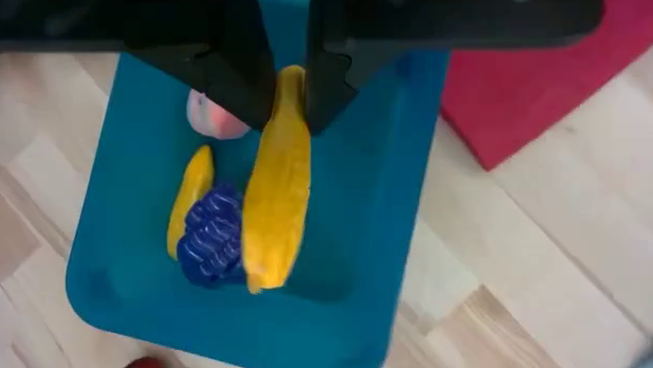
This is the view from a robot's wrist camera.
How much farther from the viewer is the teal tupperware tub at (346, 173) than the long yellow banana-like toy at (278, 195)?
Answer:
Around 0.120 m deeper.
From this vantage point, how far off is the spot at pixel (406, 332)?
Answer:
Roughly 0.192 m.
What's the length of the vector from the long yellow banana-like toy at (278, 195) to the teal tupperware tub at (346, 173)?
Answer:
Somewhere around 0.122 m.
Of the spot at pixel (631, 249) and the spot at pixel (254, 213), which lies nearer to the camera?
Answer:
The spot at pixel (254, 213) is nearer.
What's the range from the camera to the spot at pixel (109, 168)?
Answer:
It's roughly 0.144 m from the lens.
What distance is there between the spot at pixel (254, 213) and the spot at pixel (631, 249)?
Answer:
Best guess: 0.217 m.
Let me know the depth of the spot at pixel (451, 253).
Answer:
About 0.193 m from the camera.
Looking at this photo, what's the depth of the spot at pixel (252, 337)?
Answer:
Its depth is about 0.148 m.
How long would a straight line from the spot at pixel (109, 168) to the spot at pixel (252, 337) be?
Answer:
roughly 0.094 m
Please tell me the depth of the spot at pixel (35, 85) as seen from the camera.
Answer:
It's roughly 0.211 m from the lens.
